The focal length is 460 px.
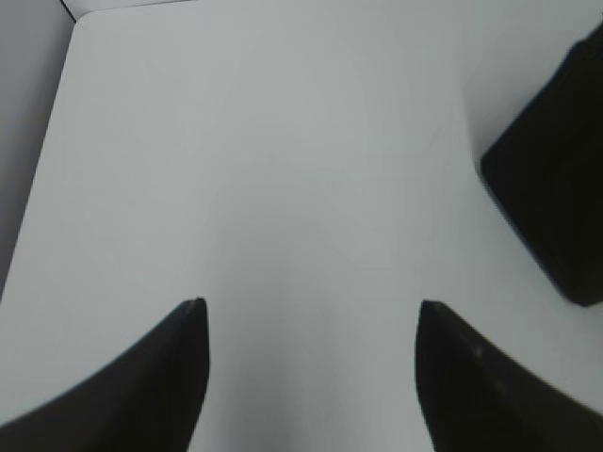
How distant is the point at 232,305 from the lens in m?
0.364

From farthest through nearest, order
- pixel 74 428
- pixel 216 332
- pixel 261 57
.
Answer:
pixel 261 57 > pixel 216 332 > pixel 74 428

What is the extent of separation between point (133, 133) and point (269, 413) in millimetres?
298

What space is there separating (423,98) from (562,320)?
23.2cm

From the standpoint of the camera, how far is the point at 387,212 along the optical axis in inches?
15.45

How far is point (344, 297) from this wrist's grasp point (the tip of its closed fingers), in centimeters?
24.3

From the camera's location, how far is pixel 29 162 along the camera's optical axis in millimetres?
485

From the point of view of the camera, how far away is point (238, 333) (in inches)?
13.86

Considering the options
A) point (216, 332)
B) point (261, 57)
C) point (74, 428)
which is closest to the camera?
point (74, 428)

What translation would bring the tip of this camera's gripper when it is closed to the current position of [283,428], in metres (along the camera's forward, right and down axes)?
(0.197, -0.017, 0.114)

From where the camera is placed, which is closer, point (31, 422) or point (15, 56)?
point (31, 422)

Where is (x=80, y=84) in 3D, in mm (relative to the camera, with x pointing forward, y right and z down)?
(503, -241, -139)

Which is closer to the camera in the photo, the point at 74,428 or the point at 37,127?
the point at 74,428

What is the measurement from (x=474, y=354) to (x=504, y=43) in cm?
46.7

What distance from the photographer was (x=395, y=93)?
1.498 feet

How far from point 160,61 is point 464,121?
32.6 centimetres

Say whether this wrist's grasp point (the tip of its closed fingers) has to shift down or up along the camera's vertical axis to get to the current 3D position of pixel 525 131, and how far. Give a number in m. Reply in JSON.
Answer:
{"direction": "up", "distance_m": 0.086}

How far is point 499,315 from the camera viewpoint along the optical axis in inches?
13.44

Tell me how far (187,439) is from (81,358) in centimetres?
29.3

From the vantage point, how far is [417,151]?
421mm

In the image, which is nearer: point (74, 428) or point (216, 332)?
point (74, 428)

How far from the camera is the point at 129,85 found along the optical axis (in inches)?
19.55

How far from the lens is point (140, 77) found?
1.643 ft

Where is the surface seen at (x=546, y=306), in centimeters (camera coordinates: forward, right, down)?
(34.2, 17.8, 6.9)

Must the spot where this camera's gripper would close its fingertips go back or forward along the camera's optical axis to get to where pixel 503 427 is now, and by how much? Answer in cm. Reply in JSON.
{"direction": "back", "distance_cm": 4.8}

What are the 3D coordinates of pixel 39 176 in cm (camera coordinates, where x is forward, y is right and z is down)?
(44.6, -25.3, -3.5)

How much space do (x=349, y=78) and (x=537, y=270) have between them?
0.253 m
